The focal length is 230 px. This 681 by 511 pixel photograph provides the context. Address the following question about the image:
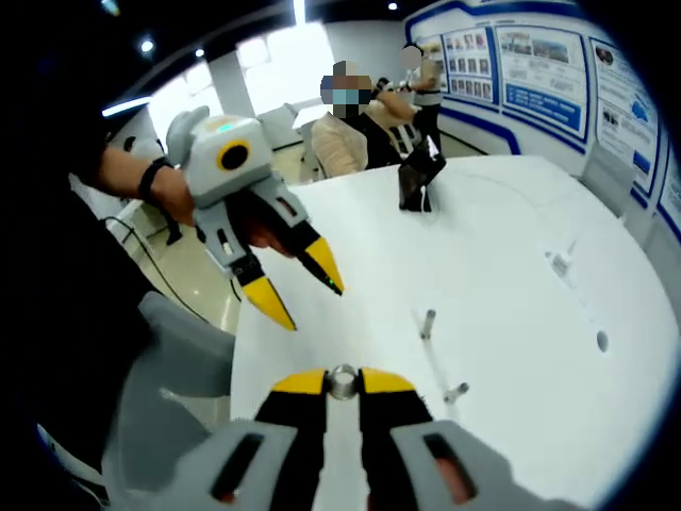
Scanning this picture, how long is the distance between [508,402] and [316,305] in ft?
1.018

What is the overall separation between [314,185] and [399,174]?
0.829 feet

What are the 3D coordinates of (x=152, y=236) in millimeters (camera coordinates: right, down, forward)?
(-3229, -455, 2725)

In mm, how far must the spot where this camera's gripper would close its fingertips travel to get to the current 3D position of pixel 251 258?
107

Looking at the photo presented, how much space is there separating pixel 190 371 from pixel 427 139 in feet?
2.263

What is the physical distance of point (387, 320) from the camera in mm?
298

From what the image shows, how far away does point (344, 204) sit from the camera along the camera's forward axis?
0.527 metres

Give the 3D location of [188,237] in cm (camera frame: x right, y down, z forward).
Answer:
(-195.8, -32.7, 231.7)

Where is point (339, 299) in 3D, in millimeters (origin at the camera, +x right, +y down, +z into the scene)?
(-6, 55, 339)

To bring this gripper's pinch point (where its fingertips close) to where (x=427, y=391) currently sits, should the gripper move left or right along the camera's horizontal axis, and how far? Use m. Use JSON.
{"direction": "right", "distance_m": 0.094}

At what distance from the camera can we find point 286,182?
257.9 cm

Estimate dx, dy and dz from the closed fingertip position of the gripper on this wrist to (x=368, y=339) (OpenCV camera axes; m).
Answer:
(0.029, 0.038, 0.159)

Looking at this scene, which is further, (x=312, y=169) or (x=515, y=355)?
(x=312, y=169)

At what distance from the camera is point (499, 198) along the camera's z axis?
1.464 ft

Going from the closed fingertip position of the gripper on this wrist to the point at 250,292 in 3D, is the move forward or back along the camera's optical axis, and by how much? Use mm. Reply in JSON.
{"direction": "forward", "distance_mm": 28}

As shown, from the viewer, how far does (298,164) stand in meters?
2.984

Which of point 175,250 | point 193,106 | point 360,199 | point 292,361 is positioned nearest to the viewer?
point 292,361

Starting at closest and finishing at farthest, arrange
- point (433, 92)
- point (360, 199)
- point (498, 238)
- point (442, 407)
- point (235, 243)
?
point (235, 243), point (442, 407), point (498, 238), point (360, 199), point (433, 92)

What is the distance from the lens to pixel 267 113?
3338 millimetres

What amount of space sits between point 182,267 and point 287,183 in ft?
5.165

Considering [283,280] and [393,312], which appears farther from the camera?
[283,280]

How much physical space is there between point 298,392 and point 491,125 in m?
3.170

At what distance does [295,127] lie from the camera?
160.9 cm

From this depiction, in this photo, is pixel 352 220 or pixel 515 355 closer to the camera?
pixel 515 355

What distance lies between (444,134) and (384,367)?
160.87 inches

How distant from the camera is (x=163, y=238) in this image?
253.0 cm

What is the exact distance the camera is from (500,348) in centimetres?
22.8
